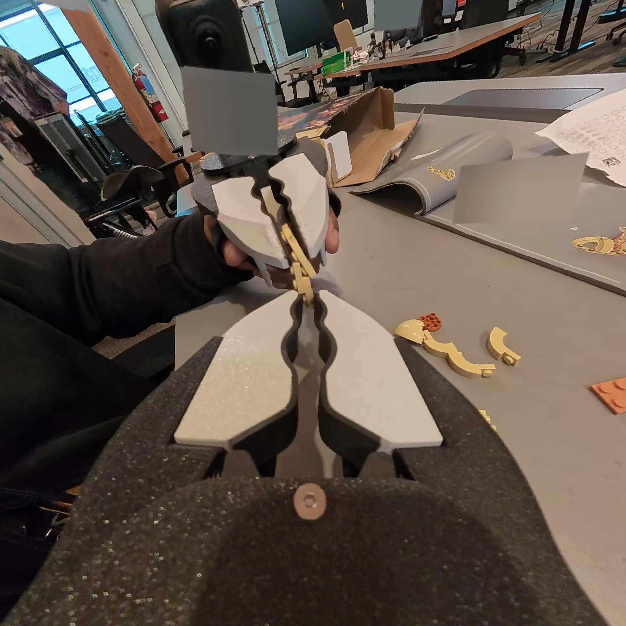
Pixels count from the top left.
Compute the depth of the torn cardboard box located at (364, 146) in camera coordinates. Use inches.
approx. 21.1 in
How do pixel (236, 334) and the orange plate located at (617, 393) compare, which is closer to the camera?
pixel (236, 334)
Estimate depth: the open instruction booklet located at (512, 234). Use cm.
approx. 25.0 cm
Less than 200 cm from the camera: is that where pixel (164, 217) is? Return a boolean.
false
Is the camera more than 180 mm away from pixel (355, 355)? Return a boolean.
false
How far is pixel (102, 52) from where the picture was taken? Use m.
approx. 2.032 m
